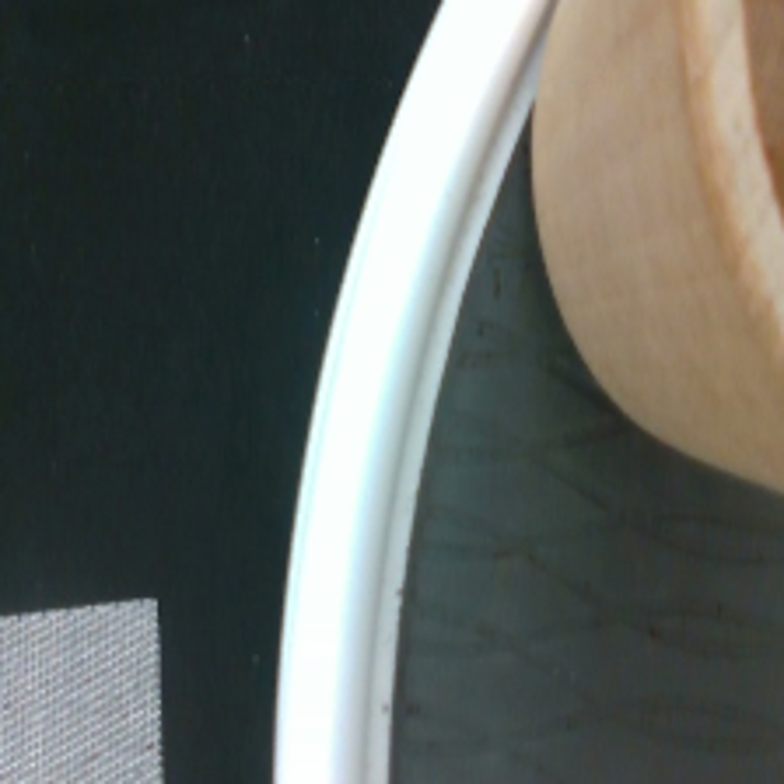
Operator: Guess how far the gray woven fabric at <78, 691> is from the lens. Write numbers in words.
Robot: thirty-one centimetres
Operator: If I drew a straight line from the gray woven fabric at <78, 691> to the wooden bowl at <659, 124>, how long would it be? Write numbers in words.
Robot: twenty-nine centimetres
